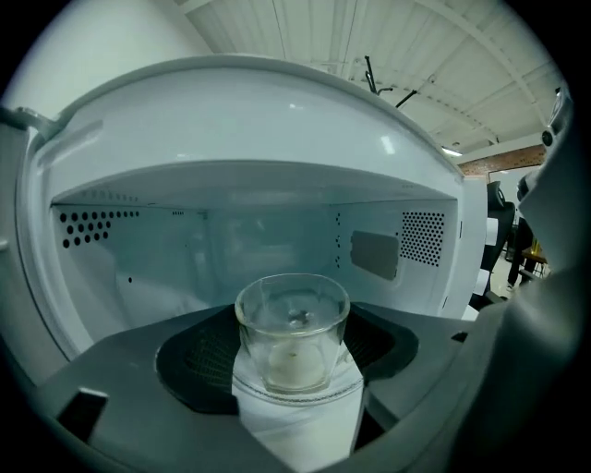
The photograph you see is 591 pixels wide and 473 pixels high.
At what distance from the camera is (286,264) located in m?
0.319

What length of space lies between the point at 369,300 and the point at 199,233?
0.322 m

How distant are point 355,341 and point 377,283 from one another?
18.3 cm

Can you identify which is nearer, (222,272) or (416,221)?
(416,221)

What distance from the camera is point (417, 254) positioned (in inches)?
5.81

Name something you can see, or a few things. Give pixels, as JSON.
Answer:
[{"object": "clear glass cup", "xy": [293, 325]}]

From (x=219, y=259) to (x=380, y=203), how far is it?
321 mm

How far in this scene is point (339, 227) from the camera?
31.2 cm

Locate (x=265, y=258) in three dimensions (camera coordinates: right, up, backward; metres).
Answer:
(-0.062, -0.056, -0.303)

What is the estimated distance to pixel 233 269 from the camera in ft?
0.927

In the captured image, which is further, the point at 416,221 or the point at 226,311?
the point at 416,221

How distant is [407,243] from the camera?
0.529 feet

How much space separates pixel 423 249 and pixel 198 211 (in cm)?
33.4

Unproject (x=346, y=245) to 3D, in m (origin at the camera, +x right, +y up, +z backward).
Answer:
(0.116, -0.026, -0.292)

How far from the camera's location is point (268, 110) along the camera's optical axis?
0.035 metres

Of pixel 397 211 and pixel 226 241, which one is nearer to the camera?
pixel 397 211

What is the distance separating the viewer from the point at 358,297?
25.3 cm

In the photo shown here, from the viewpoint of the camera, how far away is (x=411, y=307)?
0.149 meters
